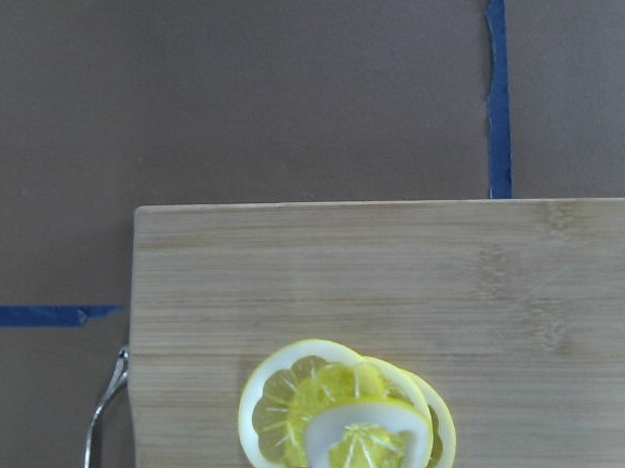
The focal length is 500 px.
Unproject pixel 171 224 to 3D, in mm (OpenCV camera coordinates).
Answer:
(-65, -4, 230)

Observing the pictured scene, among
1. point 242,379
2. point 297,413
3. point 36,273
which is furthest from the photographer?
point 36,273

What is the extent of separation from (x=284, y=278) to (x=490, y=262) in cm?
9.1

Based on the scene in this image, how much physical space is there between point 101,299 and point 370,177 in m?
0.142

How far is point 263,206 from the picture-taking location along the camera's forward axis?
227mm

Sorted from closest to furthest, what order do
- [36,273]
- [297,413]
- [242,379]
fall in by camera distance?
1. [297,413]
2. [242,379]
3. [36,273]

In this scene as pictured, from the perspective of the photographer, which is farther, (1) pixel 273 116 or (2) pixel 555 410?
(1) pixel 273 116

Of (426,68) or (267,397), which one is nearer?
(267,397)

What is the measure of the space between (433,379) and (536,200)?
0.091 metres

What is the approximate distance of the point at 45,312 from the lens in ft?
0.794

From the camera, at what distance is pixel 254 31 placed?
24.8 centimetres

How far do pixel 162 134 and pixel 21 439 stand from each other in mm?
159

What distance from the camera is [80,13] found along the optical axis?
0.255m

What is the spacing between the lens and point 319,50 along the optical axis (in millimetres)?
245

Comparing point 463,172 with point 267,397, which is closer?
point 267,397

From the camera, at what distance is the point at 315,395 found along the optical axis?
0.195 meters

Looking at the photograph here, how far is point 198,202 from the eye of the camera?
24.3 cm

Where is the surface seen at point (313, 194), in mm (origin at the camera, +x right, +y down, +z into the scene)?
(0, -19, 241)

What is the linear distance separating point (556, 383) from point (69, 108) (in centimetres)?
26.1

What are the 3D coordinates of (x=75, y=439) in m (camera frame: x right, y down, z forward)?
(-0.111, 0.096, 0.235)

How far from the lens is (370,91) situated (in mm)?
242

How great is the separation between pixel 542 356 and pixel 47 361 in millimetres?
227

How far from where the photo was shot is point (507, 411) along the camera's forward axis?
213mm
